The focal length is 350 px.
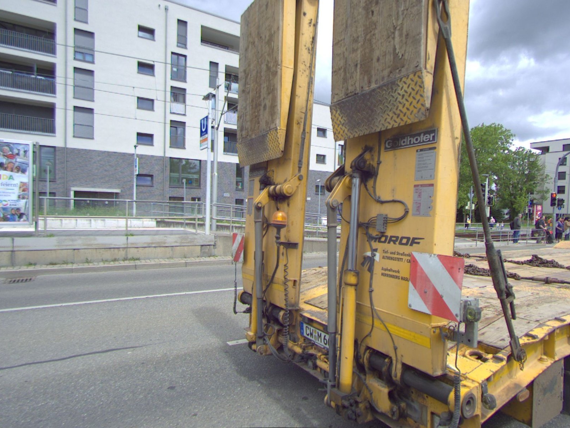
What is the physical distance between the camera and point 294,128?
2.92 metres

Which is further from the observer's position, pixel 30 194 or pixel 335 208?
pixel 30 194

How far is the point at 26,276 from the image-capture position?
7.19 meters

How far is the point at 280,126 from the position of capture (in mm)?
2961

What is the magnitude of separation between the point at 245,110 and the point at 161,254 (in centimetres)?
738

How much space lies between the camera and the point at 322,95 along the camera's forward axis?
2232 millimetres

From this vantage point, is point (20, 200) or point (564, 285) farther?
point (20, 200)

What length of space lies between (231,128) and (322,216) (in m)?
1.70

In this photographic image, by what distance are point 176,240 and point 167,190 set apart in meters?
22.6

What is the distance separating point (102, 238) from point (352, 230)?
27.5 feet

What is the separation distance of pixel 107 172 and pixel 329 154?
1189 inches

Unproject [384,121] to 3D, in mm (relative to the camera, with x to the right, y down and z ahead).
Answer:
(571, -509, 2023)

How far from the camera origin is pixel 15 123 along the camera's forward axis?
25.3 metres

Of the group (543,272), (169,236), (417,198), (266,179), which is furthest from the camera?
(169,236)

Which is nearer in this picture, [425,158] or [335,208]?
[425,158]

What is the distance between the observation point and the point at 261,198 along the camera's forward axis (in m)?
3.17

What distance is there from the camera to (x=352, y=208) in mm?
2175

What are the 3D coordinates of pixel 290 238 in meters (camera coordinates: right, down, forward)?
(0.05, 0.20, 2.97)

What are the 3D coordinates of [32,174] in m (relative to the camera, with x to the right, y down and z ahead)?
(-5.95, -0.88, 8.19)

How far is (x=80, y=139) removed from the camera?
1079 inches

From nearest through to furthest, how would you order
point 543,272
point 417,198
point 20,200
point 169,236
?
1. point 417,198
2. point 543,272
3. point 20,200
4. point 169,236

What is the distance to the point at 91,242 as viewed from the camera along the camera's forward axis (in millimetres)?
8703

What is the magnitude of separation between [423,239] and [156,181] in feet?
103
